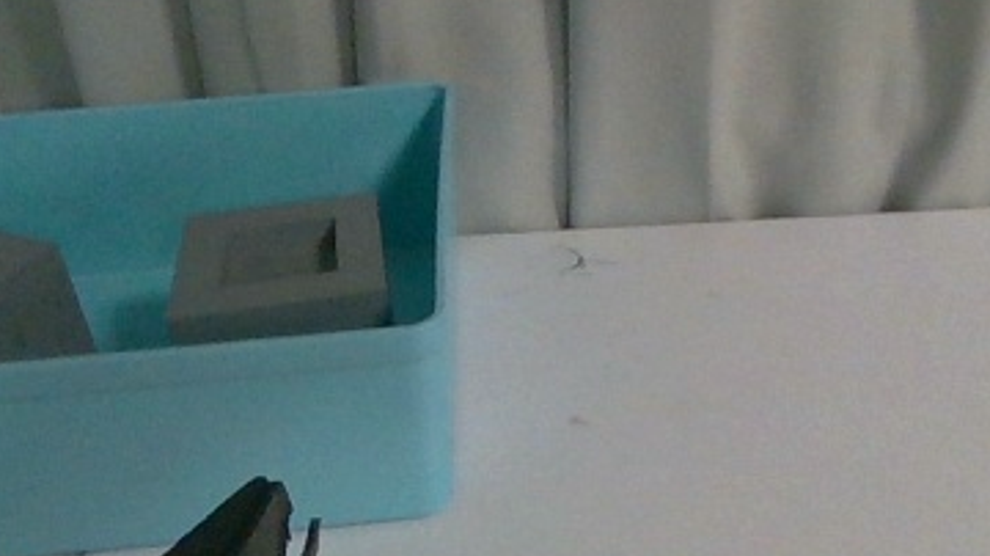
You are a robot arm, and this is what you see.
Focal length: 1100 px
Would nudging the camera leftward bring the square-holed cube near (273, 271) closer to the middle of the view? Yes
Seen from the camera, would moving leftward make the gripper's sideways miss of the square-holed cube near (273, 271) worse? No
